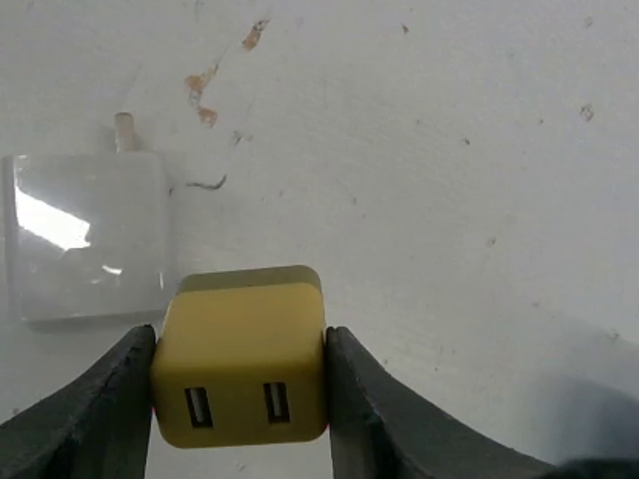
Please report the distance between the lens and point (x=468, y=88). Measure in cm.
It's roughly 27.6cm from the lens.
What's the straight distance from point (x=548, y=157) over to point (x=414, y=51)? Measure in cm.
Looks like 7.9cm.
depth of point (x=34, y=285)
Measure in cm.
The camera is 21.1cm from point (x=34, y=285).
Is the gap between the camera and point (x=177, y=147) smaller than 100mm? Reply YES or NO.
NO
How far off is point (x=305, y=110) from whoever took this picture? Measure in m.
0.252m.
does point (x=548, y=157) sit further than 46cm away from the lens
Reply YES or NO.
NO
